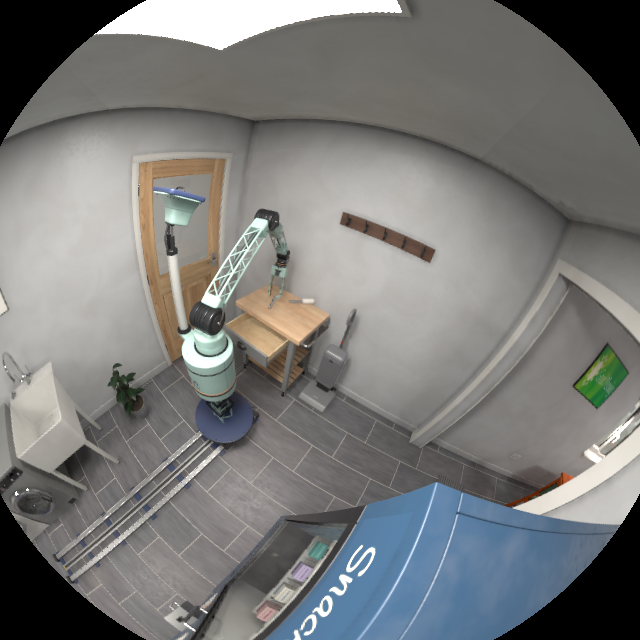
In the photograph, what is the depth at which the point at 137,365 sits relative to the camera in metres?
1.59

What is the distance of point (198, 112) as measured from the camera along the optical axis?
3.031 ft

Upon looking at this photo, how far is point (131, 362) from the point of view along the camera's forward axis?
1515 mm

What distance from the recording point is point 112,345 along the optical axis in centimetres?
127.0

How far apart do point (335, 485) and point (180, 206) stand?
2.15 m

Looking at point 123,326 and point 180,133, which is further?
point 123,326

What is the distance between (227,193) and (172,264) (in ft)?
4.04

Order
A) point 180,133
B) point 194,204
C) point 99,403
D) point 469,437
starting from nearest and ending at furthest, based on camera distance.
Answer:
point 194,204 < point 180,133 < point 99,403 < point 469,437

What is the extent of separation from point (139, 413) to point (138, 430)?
0.19 metres

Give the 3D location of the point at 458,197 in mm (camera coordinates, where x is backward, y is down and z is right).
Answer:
(-1013, -752, 850)

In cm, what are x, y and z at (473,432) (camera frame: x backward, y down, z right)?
(-164.0, 114.2, 155.8)

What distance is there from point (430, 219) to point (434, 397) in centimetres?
149.9

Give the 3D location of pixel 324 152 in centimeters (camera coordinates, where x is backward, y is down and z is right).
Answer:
(-128.8, -123.1, 3.3)

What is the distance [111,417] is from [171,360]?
96.3cm

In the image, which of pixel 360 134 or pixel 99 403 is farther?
pixel 99 403

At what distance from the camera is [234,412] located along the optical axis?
1592 millimetres

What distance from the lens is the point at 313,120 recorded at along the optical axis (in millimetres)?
1179

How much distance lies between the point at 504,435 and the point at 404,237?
2.17 meters

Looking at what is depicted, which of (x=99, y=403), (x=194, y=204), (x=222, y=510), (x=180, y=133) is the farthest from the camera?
(x=99, y=403)

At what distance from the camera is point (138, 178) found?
905 millimetres

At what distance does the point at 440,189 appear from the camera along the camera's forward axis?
105.0 cm

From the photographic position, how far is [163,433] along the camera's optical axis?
4.697 feet

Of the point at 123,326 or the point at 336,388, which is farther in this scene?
the point at 336,388
